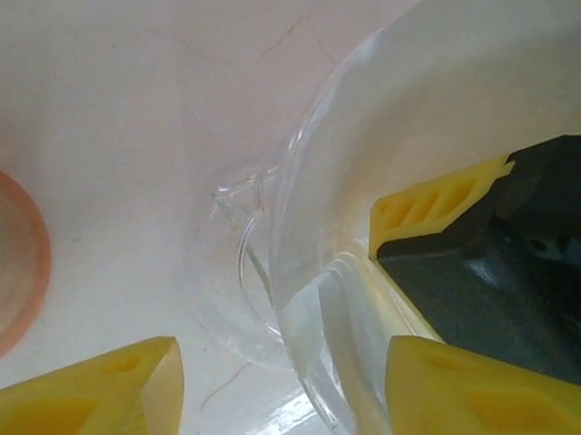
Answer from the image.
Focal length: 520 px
<question>The coffee filter at pixel (486,78) sideways from the fingers: how far? No need to be exact.</question>
<answer>right 52 millimeters</answer>
<question>Would the gripper still be short of the coffee filter at pixel (486,78) after advancing 100 millimeters in the direction it points? True or false?</question>
<answer>false</answer>
<question>Using the camera on the wrist, should the hand be nudged up or down to point right at the coffee filter at pixel (486,78)?</question>
<answer>up</answer>
